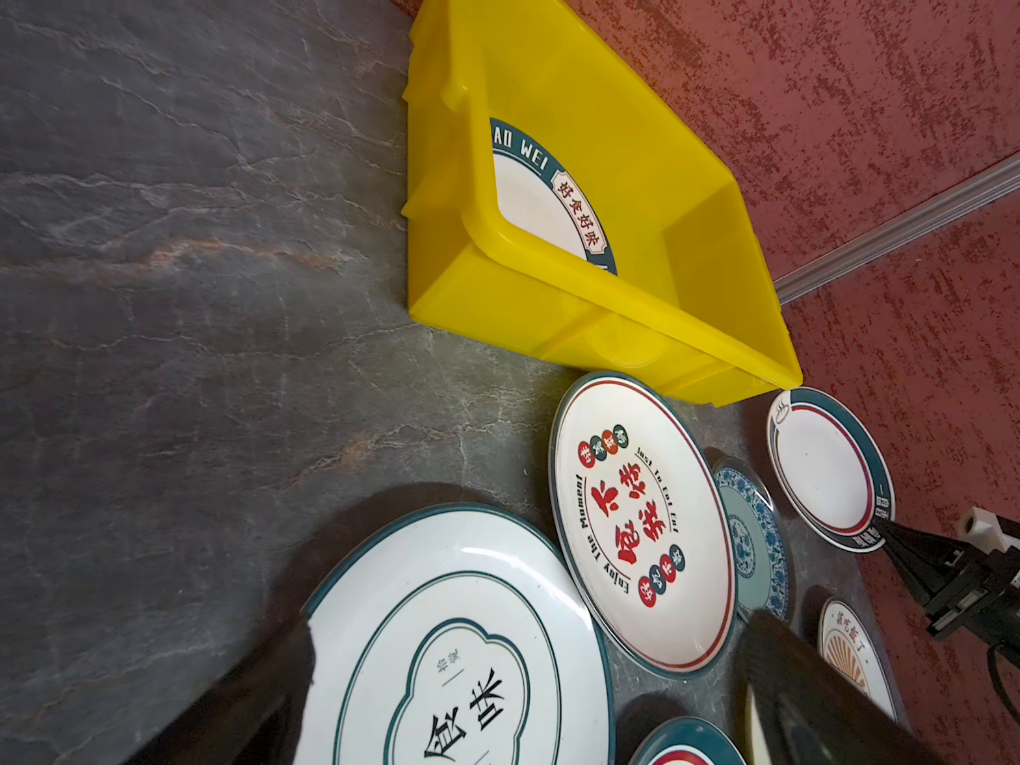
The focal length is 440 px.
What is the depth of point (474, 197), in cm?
18.7
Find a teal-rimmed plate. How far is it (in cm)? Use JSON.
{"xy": [687, 749], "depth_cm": 27.8}
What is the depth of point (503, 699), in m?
0.219
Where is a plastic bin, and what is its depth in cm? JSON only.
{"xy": [683, 323], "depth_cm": 28.1}
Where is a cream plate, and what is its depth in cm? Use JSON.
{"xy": [462, 680], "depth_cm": 20.8}
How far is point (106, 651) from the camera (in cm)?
14.3
